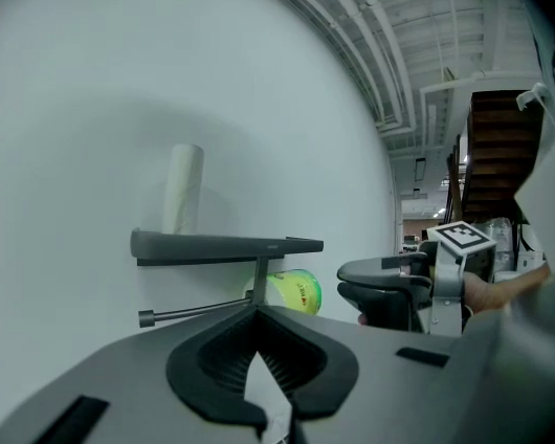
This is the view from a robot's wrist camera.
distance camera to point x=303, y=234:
410 millimeters
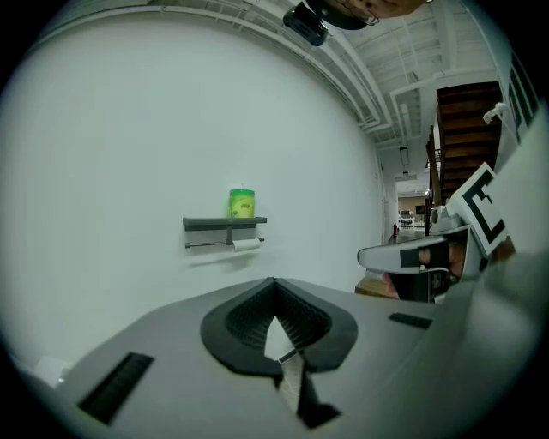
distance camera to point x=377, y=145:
2133 millimeters
